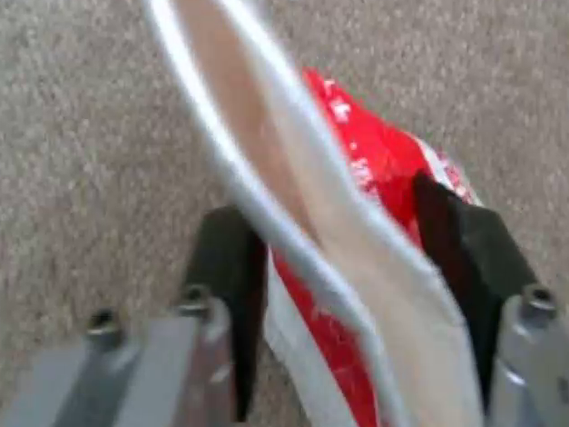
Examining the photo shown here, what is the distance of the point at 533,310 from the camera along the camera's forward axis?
0.083 meters

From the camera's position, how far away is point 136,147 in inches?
5.83

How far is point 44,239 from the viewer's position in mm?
143

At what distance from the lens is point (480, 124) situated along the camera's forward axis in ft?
0.529

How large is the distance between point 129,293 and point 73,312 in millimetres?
17

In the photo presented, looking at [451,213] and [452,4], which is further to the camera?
[452,4]

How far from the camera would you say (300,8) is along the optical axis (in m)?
0.158

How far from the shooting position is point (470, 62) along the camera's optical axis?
0.163 meters

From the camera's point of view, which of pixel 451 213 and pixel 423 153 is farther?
pixel 423 153

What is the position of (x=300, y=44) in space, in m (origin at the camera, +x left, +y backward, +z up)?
(-0.006, -0.157, 0.045)

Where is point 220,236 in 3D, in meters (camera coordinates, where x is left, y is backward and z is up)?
(0.015, -0.108, -0.004)

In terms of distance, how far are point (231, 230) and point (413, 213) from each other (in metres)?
0.057

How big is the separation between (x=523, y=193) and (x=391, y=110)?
2.17 inches

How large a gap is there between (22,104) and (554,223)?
0.189m

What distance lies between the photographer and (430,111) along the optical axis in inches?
6.28

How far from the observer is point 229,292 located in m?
0.093

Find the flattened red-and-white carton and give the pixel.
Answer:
[357, 249]
